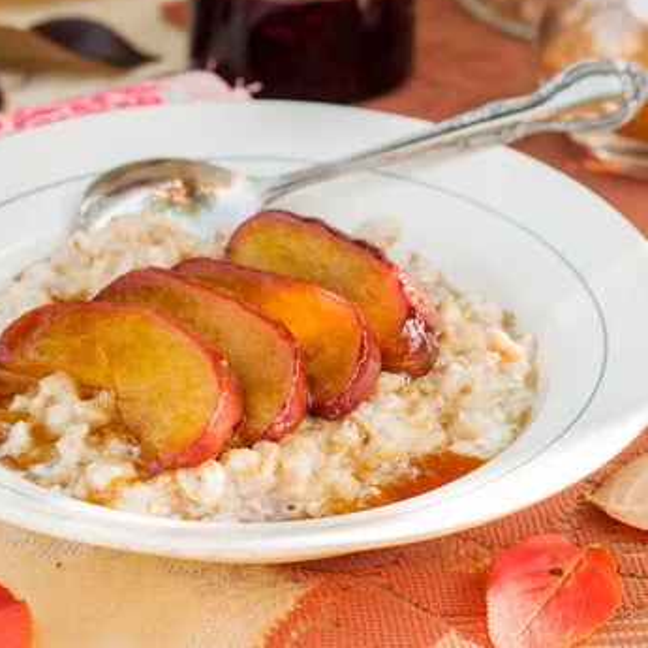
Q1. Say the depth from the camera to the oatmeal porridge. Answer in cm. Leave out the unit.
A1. 53.9

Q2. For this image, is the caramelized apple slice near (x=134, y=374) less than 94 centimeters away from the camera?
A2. yes

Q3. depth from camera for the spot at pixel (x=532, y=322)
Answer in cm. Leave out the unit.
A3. 59.5

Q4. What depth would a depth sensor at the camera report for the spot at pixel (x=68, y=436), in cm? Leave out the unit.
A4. 54.9

